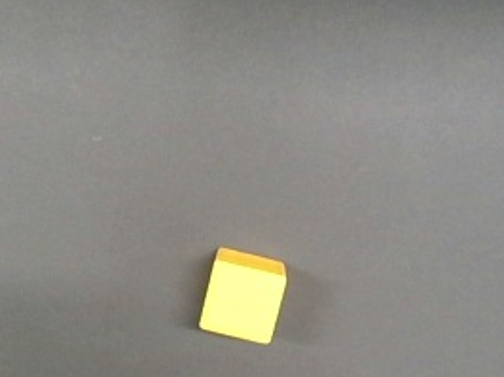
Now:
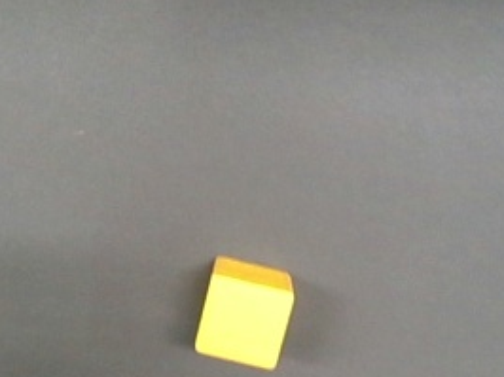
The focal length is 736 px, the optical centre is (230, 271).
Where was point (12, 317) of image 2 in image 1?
[36, 302]
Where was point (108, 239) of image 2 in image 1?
[122, 232]
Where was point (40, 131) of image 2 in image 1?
[63, 136]
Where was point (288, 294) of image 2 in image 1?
[282, 278]
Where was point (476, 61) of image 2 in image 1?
[445, 74]
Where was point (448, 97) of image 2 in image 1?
[421, 105]
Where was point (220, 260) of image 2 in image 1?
[222, 250]
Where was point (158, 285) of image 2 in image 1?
[166, 272]
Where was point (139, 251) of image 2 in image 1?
[149, 242]
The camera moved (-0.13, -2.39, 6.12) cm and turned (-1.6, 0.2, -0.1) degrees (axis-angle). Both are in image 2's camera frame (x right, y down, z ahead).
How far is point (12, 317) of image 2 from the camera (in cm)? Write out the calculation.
In image 1: (36, 302)
Lens distortion: small
Corrected for the turn = (36, 302) rotated by (1.6, -0.2, 0.1) degrees = (33, 281)
Parallax in y = 281 − 317 = -36 px
Pixels from centre = 281 − 271 = 10 px
Depth = (focal length × move down − pixels from centre × move ahead) ÷ parallax = (736 × (-2.39) − 10 × 6.12) ÷ (-36) = (-1759.04 − 61.2) ÷ (-36) = -1820.24 ÷ (-36) = 50.6 cm
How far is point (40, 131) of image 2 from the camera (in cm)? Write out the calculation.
In image 1: (63, 136)
Lens distortion: small
Corrected for the turn = (63, 136) rotated by (1.6, -0.2, 0.1) degrees = (60, 114)
Parallax in x = 60 − 40 = 20 px
Pixels from centre = 60 − 230 = -170 px
Depth = (focal length × move right − pixels from centre × move ahead) ÷ parallax = (736 × (-0.13) − (-170) × 6.12) ÷ 20 = (-95.68 − (-1040.4)) ÷ 20 = 944.72 ÷ 20 = 47.2 cm
